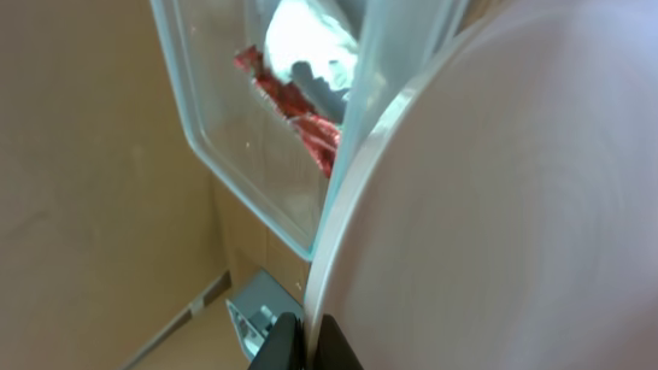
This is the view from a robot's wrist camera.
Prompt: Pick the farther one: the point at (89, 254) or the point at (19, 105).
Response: point at (89, 254)

